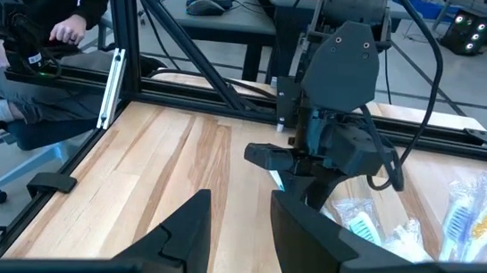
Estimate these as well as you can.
Prompt: Which ways, and how much each, should the gripper shift so its fingertips land on the white toothbrush seen at column 361, row 226 in cm?
Response: right 10, down 7 and forward 8

